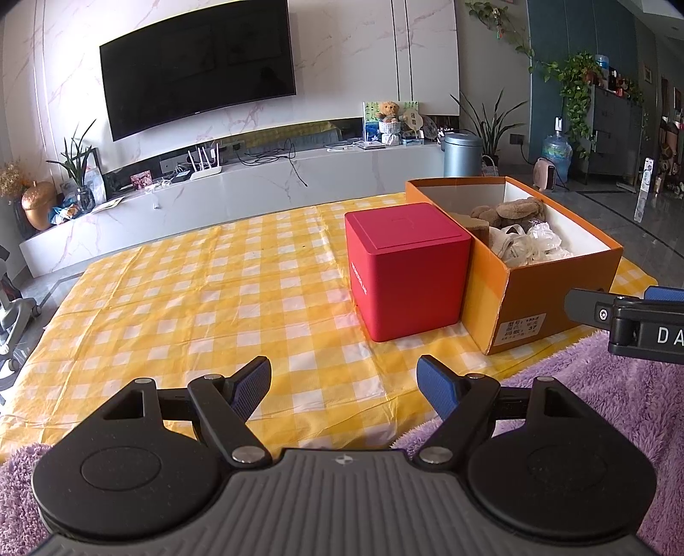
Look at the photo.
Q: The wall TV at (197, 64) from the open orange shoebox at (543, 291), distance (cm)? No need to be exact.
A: 197 centimeters
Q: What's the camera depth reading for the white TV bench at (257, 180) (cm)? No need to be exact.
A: 170 centimeters
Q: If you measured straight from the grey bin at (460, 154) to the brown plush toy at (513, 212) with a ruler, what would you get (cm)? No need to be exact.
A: 150 centimeters
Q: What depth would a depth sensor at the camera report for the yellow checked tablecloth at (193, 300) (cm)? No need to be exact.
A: 45 centimeters
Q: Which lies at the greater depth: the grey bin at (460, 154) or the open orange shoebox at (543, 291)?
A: The grey bin
